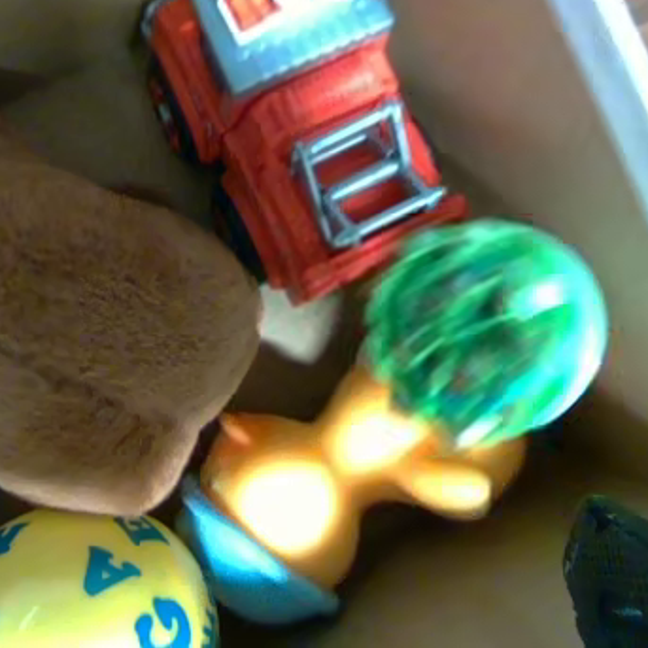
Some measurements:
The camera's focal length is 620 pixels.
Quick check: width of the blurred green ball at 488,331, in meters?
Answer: 0.048m
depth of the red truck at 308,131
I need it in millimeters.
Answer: 139mm
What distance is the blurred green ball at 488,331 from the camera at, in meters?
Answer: 0.129m
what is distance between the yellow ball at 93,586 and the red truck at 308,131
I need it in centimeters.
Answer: 10.8cm
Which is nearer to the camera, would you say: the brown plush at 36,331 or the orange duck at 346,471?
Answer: The brown plush
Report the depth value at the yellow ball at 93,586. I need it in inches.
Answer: 4.9in
